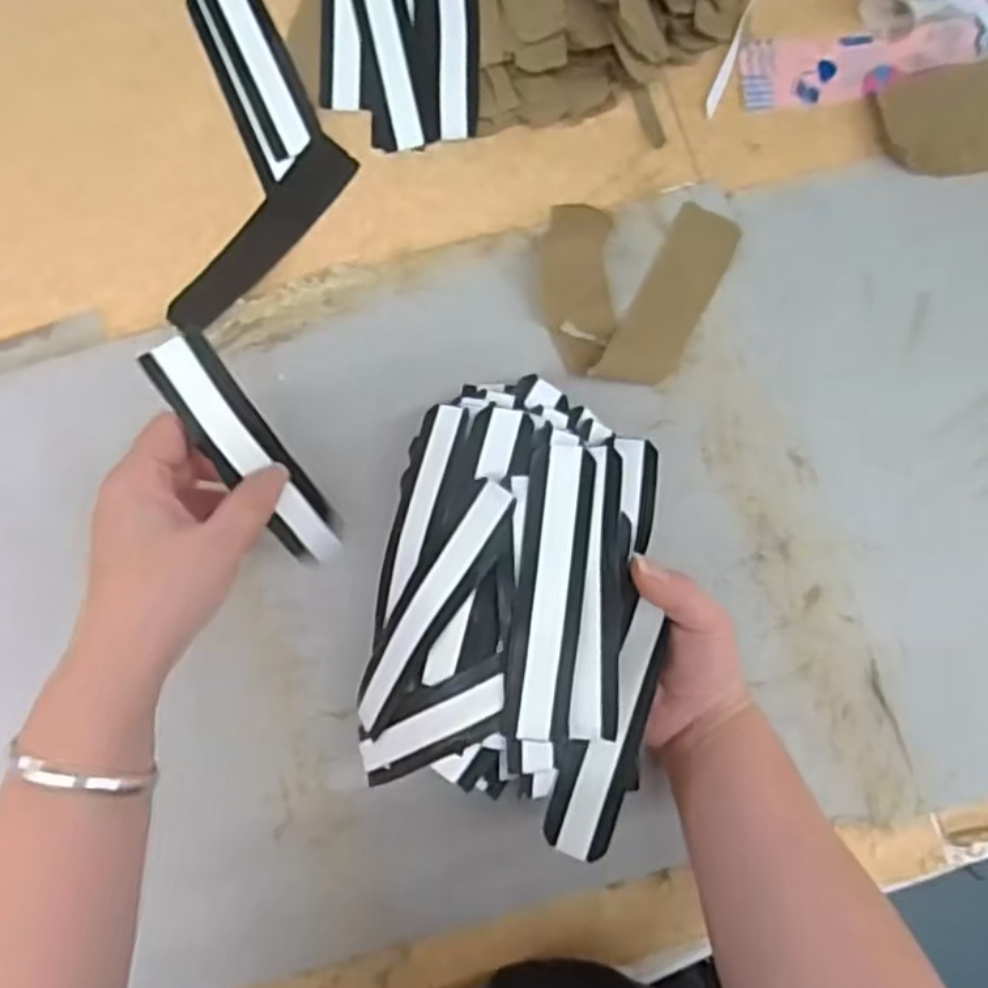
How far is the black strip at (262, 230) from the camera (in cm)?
47.7
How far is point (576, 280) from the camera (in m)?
0.447
